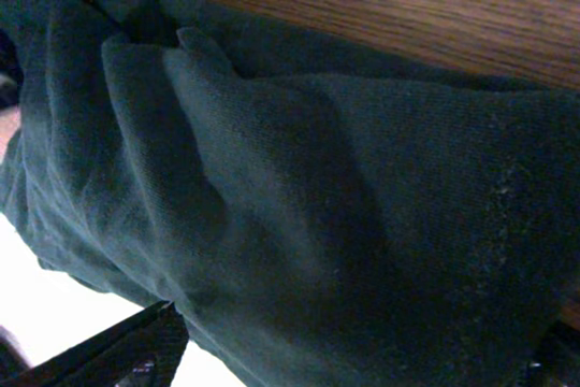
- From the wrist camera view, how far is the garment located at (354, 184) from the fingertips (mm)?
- roughly 41 millimeters
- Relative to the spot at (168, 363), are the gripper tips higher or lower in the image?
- higher
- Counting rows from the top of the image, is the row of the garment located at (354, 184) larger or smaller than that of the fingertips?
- smaller
